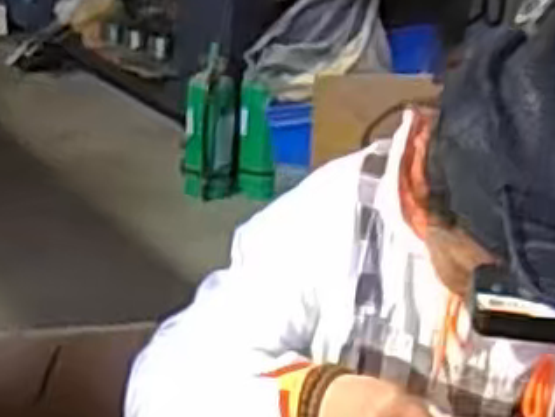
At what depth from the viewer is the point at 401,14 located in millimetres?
2875

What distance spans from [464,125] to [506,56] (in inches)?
2.31

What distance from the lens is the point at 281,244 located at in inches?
41.63

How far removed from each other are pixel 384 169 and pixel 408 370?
0.184 m

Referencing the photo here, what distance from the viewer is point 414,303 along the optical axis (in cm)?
101.0

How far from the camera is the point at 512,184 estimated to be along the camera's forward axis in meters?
0.756

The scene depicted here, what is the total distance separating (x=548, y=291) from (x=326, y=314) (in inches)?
12.68

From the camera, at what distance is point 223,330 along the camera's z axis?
103.4 cm

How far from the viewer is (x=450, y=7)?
2687 mm

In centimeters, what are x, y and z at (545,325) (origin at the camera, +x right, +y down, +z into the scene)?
(17.6, 7.7, 74.6)

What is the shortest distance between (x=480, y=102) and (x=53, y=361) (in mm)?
1271

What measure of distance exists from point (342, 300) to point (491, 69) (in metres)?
0.321

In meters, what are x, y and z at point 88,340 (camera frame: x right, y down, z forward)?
(-0.310, 0.218, 1.906)

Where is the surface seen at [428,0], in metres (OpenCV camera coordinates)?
(0.367, -0.505, 2.801)

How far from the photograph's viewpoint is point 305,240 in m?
1.053

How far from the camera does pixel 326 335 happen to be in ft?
3.409

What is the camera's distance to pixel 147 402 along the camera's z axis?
3.414 feet
